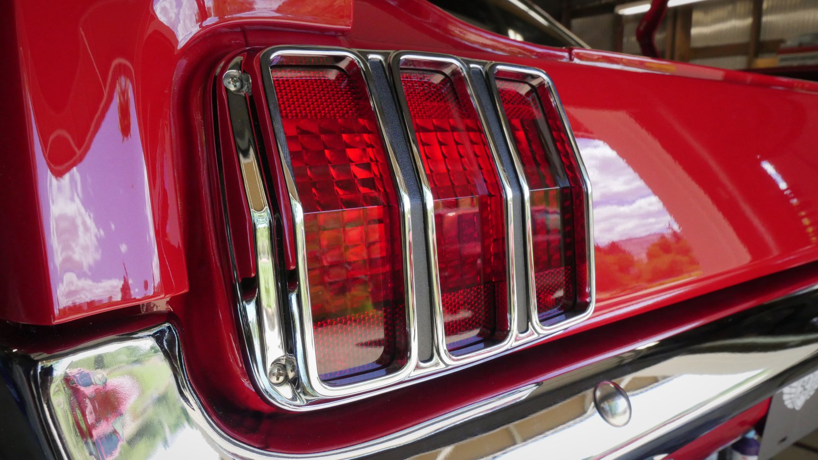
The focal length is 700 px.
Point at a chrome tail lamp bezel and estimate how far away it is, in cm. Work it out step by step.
Location: (294, 312)
Edge pixels: (349, 400), (385, 53)
Size in the image = sqrt((385 - 349)**2 + (400 - 53)**2) = 349 px
Actual size ~ 16.2 cm
Depth = focal length * actual size / size in the image = 700 * 16.2 / 349 = 32.5 cm
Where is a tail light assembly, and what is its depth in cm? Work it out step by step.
Location: (394, 217)
Edge pixels: (226, 208), (590, 227)
Size in the image = sqrt((590 - 226)**2 + (227 - 208)**2) = 364 px
Actual size ~ 17.9 cm
Depth = focal length * actual size / size in the image = 700 * 17.9 / 364 = 34.4 cm
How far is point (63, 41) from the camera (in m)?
0.28
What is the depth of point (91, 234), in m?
0.28
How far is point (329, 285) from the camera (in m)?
0.34
